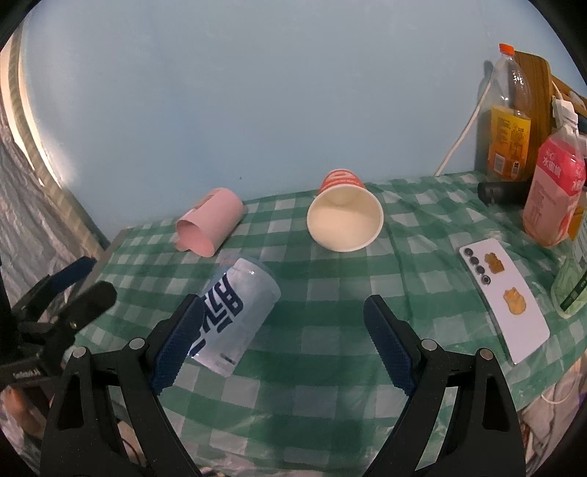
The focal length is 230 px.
If the pink mug got shoved toward the orange paper cup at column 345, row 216, would it move to the right from the camera's view?
yes
If this image were projected onto a thin translucent screen, which side of the pink mug would the orange paper cup seem to be on, right or left, to someone standing behind the screen?
left
